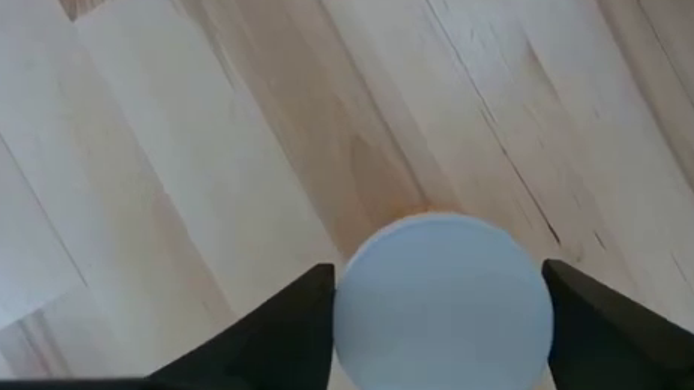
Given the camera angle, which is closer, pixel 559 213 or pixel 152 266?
pixel 559 213

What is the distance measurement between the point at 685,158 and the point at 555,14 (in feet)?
0.208

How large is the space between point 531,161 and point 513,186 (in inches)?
0.40

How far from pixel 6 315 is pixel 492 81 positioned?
0.644 ft

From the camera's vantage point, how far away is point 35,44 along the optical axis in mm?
182

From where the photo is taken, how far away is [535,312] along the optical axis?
91 mm

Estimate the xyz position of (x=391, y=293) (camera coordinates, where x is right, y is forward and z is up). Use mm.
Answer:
(9, 95, -19)

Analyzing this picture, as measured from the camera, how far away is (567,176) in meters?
0.156

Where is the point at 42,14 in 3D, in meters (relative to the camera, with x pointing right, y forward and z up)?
(-0.107, 0.181, 0.064)

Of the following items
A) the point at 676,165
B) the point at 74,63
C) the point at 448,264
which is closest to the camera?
the point at 448,264

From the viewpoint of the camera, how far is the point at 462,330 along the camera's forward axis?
9.3 cm

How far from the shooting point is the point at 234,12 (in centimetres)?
17.0

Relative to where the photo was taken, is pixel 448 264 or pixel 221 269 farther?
pixel 221 269

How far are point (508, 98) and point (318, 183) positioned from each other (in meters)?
0.070

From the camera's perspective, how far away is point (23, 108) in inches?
7.25

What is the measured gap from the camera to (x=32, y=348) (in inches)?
7.48

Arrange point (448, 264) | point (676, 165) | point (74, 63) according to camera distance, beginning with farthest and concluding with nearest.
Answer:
point (74, 63), point (676, 165), point (448, 264)

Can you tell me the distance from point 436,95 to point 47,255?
0.501 ft

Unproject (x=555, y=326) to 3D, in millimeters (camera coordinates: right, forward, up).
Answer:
(40, 90, -25)

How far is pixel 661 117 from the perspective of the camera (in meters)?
0.150

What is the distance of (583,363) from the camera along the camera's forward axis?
3.08 inches

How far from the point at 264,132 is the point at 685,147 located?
0.140m

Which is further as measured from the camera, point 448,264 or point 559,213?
point 559,213
